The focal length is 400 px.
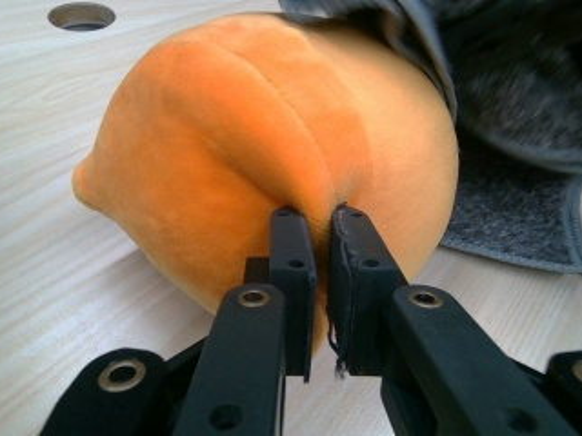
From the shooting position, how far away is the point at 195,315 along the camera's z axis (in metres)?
0.169

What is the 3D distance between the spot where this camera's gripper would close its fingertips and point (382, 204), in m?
0.023

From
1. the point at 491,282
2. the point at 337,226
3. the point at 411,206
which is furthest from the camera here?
the point at 491,282

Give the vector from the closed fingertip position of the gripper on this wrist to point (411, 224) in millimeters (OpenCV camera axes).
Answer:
(32, -5, 15)

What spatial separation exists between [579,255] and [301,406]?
0.181m

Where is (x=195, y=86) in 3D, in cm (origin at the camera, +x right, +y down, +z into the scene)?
(-2.3, -3.2, 9.6)

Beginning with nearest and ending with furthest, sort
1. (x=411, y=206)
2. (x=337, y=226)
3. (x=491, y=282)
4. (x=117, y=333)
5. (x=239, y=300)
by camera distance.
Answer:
(x=239, y=300) → (x=337, y=226) → (x=411, y=206) → (x=117, y=333) → (x=491, y=282)

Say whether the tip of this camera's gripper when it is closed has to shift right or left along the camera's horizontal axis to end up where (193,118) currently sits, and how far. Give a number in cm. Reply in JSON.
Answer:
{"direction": "left", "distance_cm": 3.1}

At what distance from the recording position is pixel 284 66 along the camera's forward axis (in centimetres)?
9.9

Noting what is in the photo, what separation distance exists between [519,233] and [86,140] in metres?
0.253

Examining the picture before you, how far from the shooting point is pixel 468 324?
0.208 feet

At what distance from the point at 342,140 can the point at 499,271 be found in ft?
0.512

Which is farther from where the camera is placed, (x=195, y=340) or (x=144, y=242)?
(x=195, y=340)

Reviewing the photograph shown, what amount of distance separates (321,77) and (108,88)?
0.208 meters

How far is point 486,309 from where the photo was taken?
0.640ft

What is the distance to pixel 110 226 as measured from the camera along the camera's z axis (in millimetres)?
191

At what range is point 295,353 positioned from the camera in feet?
0.264

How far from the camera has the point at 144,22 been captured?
1.045 ft

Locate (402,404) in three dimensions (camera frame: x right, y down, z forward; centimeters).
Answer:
(2.0, 3.3, 6.9)

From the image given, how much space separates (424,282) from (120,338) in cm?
14.3

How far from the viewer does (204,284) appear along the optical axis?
116 millimetres

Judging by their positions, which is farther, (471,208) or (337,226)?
(471,208)

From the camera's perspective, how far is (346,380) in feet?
0.529

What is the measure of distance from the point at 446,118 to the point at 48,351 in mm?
174

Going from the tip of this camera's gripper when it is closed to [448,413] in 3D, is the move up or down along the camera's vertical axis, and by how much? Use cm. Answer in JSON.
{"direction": "down", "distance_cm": 1.7}

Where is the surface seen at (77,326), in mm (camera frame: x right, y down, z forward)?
(-87, 44, 158)

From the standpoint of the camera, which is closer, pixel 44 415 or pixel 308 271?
pixel 308 271
